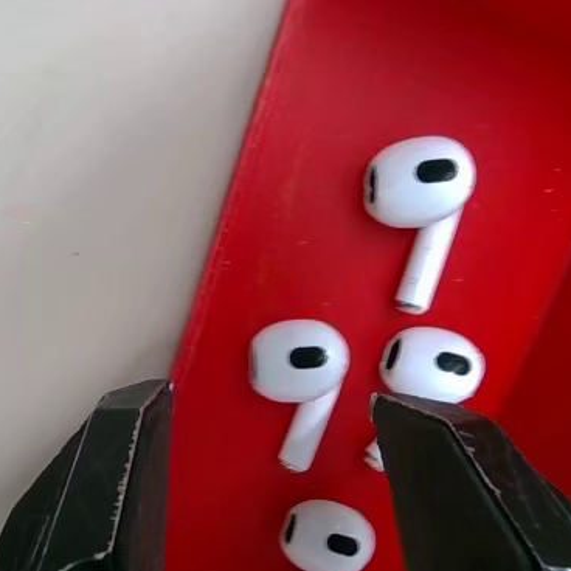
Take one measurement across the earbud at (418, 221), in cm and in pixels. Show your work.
Actual size ≈ 1.6 cm
Edges: (365, 202), (453, 234)
Size in pixels = √((453 − 365)² + (234 − 202)²) = 94 px
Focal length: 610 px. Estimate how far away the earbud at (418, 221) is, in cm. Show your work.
Distance = focal length × actual size ÷ size in pixels = 610 × 1.6 ÷ 94 = 10.4 cm
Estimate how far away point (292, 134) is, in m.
0.103
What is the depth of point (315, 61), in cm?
10.1
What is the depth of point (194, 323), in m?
0.111
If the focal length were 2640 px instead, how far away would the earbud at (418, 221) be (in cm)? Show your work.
Distance = focal length × actual size ÷ size in pixels = 2640 × 1.6 ÷ 94 = 44.9 cm
